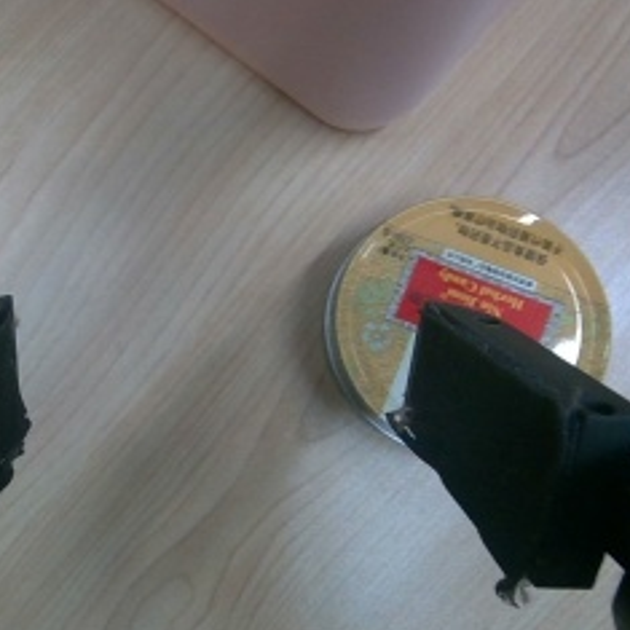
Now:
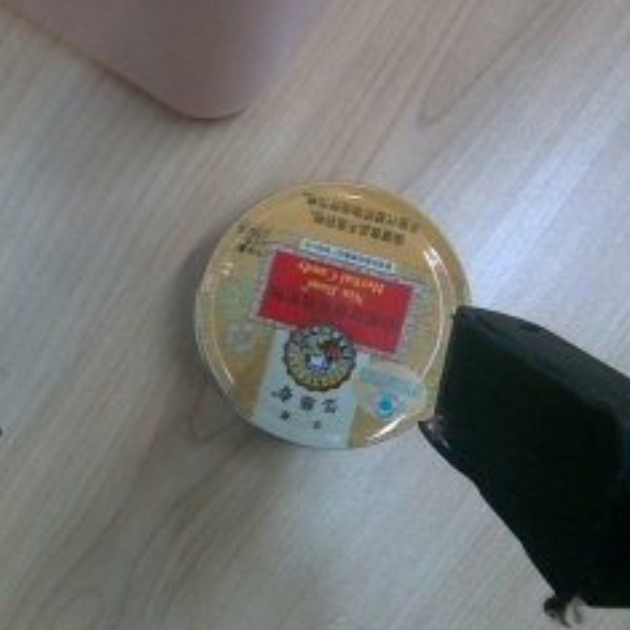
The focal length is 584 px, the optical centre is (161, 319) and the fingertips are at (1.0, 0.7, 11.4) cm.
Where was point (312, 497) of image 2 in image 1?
[417, 508]
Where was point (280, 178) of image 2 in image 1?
[413, 194]
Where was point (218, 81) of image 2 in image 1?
[365, 98]
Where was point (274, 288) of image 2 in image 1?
[413, 292]
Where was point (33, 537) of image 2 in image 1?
[131, 516]
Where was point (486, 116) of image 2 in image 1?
[623, 158]
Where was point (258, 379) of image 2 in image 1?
[390, 378]
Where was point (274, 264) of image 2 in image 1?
[415, 269]
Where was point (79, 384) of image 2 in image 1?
[194, 369]
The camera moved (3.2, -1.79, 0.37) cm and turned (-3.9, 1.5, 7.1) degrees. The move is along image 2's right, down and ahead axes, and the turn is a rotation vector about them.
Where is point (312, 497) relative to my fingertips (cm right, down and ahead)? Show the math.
In image 1: (417, 508)
Lens distortion: small
Corrected for the turn = (417, 508) rotated by (3.9, -1.5, -7.1) degrees = (413, 432)
Disparity in x = 413 - 312 = 101 px
Pixels from centre = 413 - 161 = 252 px
Depth = (focal length · move right - pixels from centre · move ahead) / disparity = (584 · 3.2 - 252 · 0.37) / 101 = (1868.8 - 93.24) / 101 = 1775.56 / 101 = 17.6 cm
Right of the camera = (x - centre x) · depth / focal length = (312 - 161) · 17.6 / 584 = 4.6 cm
Down from the camera = (y - centre y) · depth / focal length = (497 - 319) · 17.6 / 584 = 5.4 cm
From the fingertips = (right, down, depth) - fingertips = (4.6, 5.4, 17.6) - (1.0, 0.7, 11.4) = (3.6, 4.7, 6.2) cm
Is that point where the fingertips would close? no
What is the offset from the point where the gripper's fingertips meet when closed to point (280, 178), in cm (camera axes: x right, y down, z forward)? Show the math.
In image 1: (413, 194)
Lens distortion: small
Corrected for the turn = (413, 194) rotated by (3.9, -1.5, -7.1) degrees = (380, 124)
Disparity in x = 380 - 280 = 100 px
Pixels from centre = 380 - 161 = 219 px
Depth = (focal length · move right - pixels from centre · move ahead) / disparity = (584 · 3.2 - 219 · 0.37) / 100 = (1868.8 - 81.03) / 100 = 1787.77 / 100 = 17.9 cm
Right of the camera = (x - centre x) · depth / focal length = (280 - 161) · 17.9 / 584 = 3.6 cm
Down from the camera = (y - centre y) · depth / focal length = (178 - 319) · 17.9 / 584 = -4.3 cm
From the fingertips = (right, down, depth) - fingertips = (3.6, -4.3, 17.9) - (1.0, 0.7, 11.4) = (2.6, -5.0, 6.5) cm
Is that point where the fingertips would close? no
